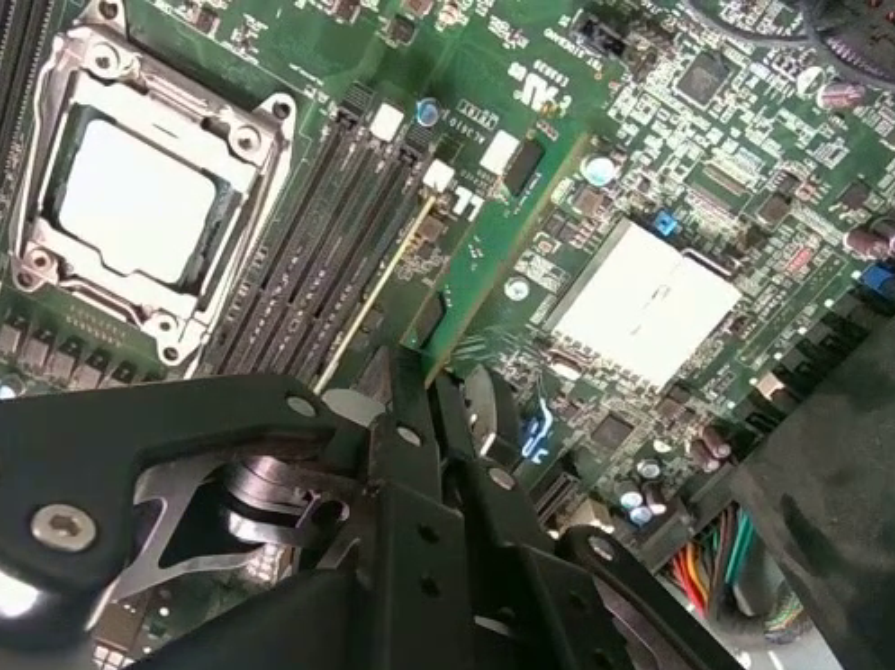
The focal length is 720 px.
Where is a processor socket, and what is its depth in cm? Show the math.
Pixel: (153, 181)
Endpoints: (32, 136), (256, 244)
Span in the image = √((256 − 32)² + (244 − 136)²) = 249 px
Real span ≈ 7.7 cm
Depth = focal length × real span ÷ span in the image = 720 × 7.7 ÷ 249 = 22.3 cm
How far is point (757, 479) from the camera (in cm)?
22.6
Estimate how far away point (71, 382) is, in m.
0.268
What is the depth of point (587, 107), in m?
0.208
